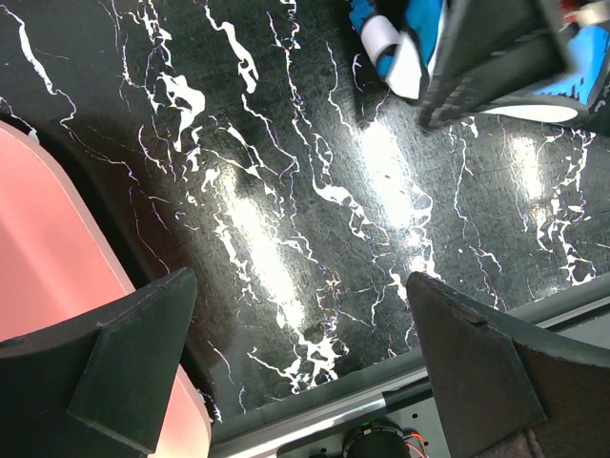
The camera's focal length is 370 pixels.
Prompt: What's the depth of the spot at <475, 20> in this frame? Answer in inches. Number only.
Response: 6.8

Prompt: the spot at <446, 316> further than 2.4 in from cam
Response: Yes

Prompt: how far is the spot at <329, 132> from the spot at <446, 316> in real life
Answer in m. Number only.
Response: 0.218

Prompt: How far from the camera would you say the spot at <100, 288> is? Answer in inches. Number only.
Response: 11.6

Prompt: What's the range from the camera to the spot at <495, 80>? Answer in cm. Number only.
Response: 18.5

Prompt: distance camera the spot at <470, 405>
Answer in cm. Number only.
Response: 9.7

